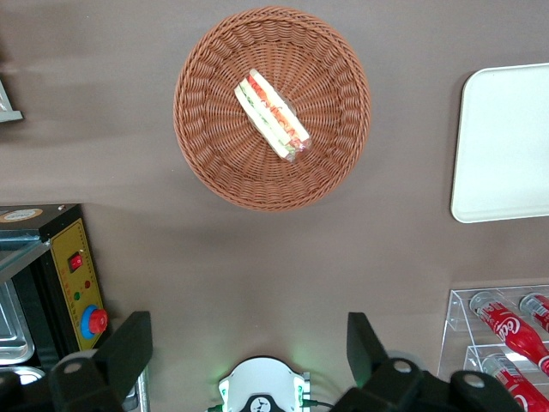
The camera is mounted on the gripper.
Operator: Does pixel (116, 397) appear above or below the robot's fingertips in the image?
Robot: Below.
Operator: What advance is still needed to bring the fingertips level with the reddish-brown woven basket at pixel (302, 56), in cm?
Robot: Approx. 38.3 centimetres.
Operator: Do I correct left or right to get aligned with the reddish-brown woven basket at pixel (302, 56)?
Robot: right
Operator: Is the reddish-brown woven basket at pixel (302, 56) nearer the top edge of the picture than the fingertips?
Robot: Yes.
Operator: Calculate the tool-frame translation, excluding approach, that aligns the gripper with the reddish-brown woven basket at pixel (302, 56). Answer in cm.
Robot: Right: 5.3 centimetres / up: 22.7 centimetres.
